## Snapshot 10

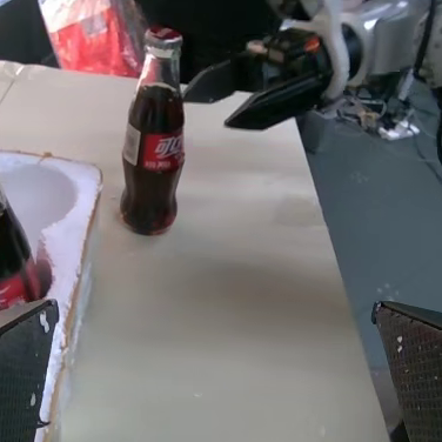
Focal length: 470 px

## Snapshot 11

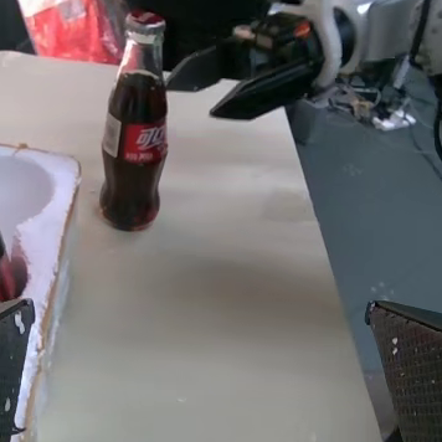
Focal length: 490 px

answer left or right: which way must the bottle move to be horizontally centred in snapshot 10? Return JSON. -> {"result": "right"}
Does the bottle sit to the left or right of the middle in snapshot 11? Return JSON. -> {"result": "left"}
